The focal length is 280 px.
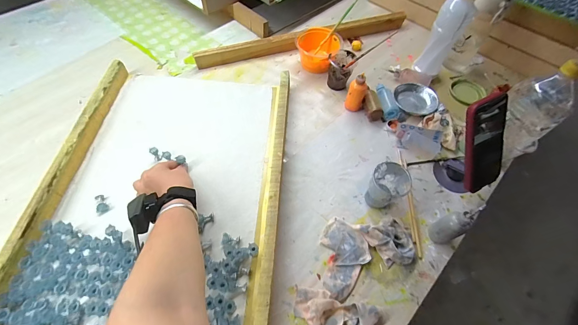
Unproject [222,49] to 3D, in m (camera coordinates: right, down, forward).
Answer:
(-0.162, -0.276, 0.685)

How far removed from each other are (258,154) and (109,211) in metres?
0.284

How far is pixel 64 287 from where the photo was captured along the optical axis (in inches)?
16.10

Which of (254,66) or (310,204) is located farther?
(254,66)

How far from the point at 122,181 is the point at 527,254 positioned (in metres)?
1.827

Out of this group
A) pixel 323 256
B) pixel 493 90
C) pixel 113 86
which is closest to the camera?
pixel 323 256

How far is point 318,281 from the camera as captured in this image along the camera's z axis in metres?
0.450

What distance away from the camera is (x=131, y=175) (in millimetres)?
543

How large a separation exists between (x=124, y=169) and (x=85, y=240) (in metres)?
0.149

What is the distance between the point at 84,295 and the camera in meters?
0.404

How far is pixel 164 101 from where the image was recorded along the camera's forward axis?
0.638 m

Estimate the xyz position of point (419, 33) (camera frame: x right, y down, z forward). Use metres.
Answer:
(0.370, -0.366, 0.796)

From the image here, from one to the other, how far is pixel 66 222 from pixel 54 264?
6.9 centimetres

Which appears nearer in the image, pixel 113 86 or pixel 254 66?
pixel 113 86

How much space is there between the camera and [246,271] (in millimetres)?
443

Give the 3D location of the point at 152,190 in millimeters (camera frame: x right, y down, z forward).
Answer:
(-220, 45, 453)

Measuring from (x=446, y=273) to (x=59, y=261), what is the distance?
4.759 feet

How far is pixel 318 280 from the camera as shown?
17.78 inches

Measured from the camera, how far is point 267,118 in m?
0.618

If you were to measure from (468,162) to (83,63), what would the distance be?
87.5 cm

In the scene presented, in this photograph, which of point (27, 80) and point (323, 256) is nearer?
point (323, 256)

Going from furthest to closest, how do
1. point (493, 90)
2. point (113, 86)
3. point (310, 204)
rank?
1. point (493, 90)
2. point (113, 86)
3. point (310, 204)

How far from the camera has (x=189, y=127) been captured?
0.604 m
